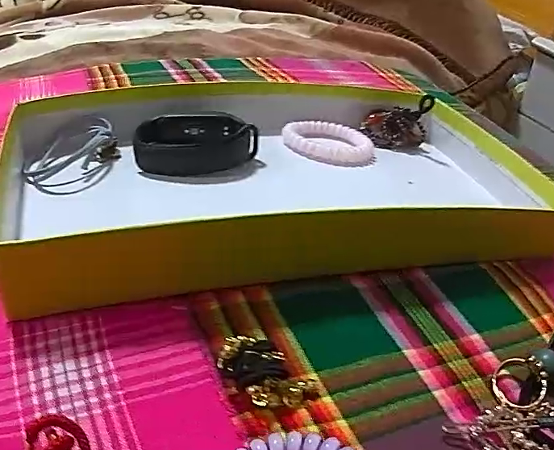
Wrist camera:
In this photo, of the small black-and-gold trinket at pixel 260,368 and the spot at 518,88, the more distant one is the spot at 518,88.
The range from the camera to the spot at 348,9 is 996 millimeters.
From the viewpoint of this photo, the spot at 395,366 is 168 millimeters away.
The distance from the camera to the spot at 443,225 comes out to 208 millimeters.
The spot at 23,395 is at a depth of 133 millimeters.
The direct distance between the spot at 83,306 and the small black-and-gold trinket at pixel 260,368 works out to 69 millimeters.
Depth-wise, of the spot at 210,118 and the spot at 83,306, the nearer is the spot at 83,306.
